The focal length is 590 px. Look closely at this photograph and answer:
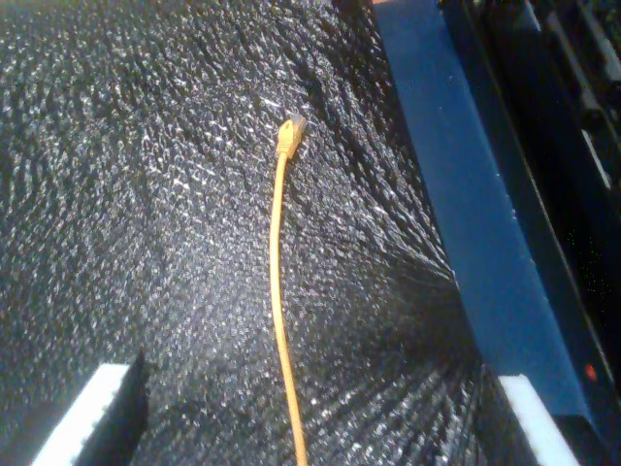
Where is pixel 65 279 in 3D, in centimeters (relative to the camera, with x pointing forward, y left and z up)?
(40.8, 17.3, -3.3)

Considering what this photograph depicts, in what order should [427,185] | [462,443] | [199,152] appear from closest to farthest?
1. [462,443]
2. [199,152]
3. [427,185]

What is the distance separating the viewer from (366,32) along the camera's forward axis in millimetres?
485

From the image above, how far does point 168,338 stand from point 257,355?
6.1 cm

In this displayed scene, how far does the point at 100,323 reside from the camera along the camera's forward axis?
1.311 ft

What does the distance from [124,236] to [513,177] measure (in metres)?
0.303

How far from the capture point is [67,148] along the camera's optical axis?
437 mm

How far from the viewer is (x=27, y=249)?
412 mm

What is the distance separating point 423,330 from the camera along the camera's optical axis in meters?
0.413

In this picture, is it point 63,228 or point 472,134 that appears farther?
point 472,134

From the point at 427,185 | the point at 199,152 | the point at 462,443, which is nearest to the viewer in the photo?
the point at 462,443

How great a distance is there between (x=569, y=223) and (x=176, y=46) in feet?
1.070

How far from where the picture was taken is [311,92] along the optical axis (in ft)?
1.520

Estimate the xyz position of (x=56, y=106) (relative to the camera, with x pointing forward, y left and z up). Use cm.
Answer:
(44.6, 19.5, 9.3)

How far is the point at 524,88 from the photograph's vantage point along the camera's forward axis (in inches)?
17.84

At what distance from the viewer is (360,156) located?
45.0cm

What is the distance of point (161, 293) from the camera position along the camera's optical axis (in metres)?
0.408

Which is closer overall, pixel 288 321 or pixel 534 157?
pixel 288 321

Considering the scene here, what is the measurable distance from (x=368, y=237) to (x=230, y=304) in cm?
11.0

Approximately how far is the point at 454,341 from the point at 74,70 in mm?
348

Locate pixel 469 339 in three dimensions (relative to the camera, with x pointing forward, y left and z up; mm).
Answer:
(414, -106, -76)

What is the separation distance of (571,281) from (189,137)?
0.299 meters
